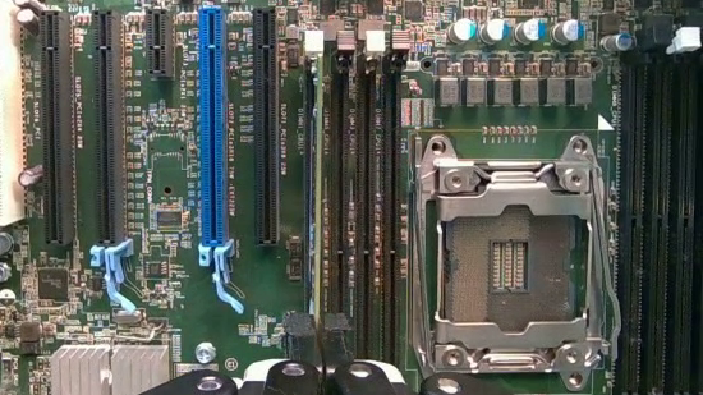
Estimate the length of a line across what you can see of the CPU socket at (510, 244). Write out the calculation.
Physical size: about 8.4 cm
Endpoints: (509, 372), (511, 161)
Size in pixels = sqrt((511 - 509)^2 + (372 - 161)^2) = 211 px
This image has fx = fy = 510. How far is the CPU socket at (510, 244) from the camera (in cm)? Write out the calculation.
Distance from the camera = focal length * physical size / size in pixels = 510 * 8.4 / 211 = 20.3 cm
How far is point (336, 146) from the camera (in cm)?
20.0
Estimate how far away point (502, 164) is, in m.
0.198
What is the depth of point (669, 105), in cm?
19.6
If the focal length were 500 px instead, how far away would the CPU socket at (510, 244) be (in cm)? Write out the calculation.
Distance from the camera = focal length * physical size / size in pixels = 500 * 8.4 / 211 = 19.9 cm
